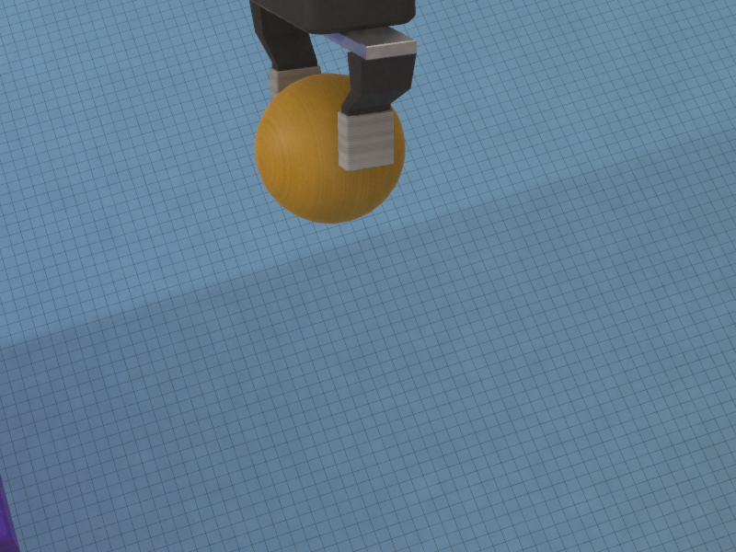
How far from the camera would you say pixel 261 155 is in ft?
2.451

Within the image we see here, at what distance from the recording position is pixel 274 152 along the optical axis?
0.739 meters

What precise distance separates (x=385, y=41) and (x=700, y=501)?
1.016 m

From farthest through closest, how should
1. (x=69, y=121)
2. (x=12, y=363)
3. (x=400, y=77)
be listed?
(x=69, y=121), (x=12, y=363), (x=400, y=77)

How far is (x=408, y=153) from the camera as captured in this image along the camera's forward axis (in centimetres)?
178.8

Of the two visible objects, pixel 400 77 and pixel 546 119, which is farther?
pixel 546 119

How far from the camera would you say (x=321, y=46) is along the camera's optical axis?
1.856 m

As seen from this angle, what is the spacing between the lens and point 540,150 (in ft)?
5.873

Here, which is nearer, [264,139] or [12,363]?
[264,139]

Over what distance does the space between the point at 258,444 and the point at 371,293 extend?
202 millimetres

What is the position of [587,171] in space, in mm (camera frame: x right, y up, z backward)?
(236, 112, -1777)

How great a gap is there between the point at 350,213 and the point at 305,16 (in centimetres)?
10.0

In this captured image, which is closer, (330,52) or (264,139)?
(264,139)

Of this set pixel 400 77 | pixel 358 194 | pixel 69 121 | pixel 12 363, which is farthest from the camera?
pixel 69 121

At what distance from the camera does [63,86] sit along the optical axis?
182.9cm

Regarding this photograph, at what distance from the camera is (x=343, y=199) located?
29.12 inches

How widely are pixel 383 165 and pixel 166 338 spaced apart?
985mm

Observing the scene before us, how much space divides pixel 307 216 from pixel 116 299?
979 millimetres

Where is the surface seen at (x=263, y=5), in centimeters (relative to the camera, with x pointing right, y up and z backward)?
(-4.6, 12.0, -73.3)

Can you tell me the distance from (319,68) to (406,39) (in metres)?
0.104

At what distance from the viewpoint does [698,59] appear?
6.063ft

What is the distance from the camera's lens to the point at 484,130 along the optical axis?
1803mm

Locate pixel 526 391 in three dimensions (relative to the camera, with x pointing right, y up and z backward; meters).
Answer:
(0.159, -0.116, -1.654)
